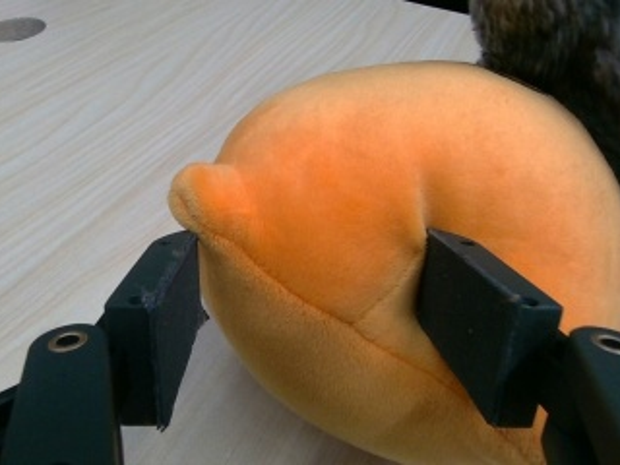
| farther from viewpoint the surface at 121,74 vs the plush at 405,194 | The surface at 121,74 |
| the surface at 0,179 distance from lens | 21.5 centimeters |
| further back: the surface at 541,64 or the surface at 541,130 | The surface at 541,64 |
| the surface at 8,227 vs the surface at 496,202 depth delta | 9.5 centimeters |
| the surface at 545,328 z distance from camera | 7.1 centimeters |
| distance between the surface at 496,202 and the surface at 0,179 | 24.2 centimeters |
